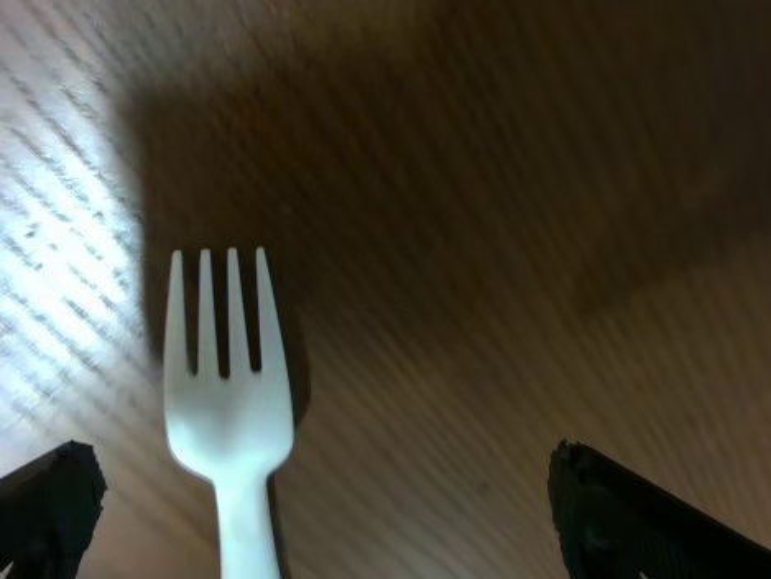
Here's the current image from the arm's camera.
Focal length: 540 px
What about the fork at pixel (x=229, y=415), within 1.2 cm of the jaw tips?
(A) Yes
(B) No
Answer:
(B)
